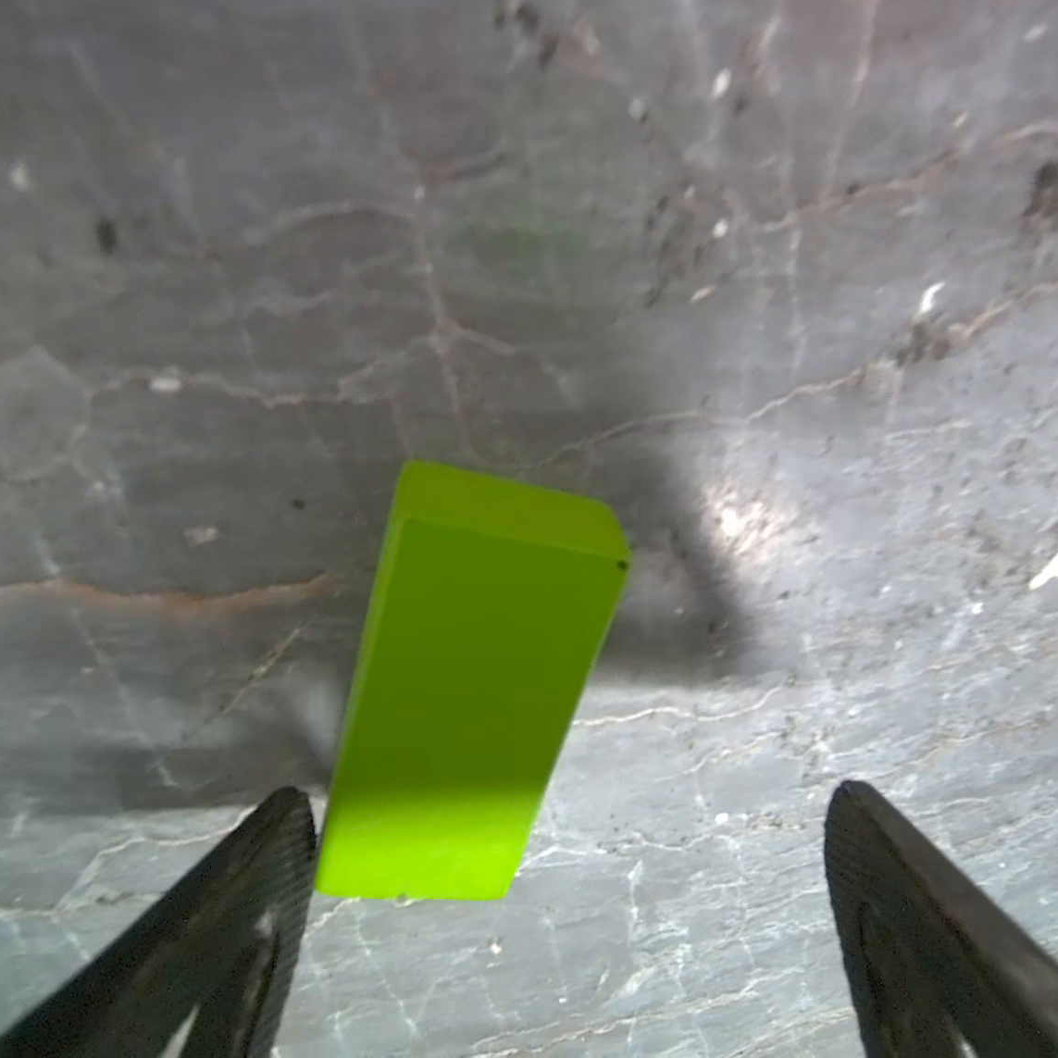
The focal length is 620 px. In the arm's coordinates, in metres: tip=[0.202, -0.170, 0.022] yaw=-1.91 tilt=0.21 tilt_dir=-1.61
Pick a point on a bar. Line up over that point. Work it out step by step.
Bar: pixel (469, 689)
Where the gripper would land: (550, 752)
Gap right in the picture ≈ -0.013 m
Gap up in the picture ≈ 0.027 m
Picture right, in the arm's axes = (cos(yaw), sin(yaw)) = (cos(-1.91), sin(-1.91)) = (-0.333, -0.943)
Picture up, in the arm's axes = (-sin(yaw), cos(yaw)) = (0.943, -0.333)
Move = gap right · picture right + gap up · picture up = -0.013 · (-0.333, -0.943) + 0.027 · (0.943, -0.333) = (0.030, 0.003) m
New position = tip + move = (0.202, -0.170) + (0.030, 0.003) = (0.232, -0.167) m
Distance to move = √(0.030² + 0.003²) = 0.030 m
Lined up already (within 0.02 m)? 0.030 ≥ 0.02, so no
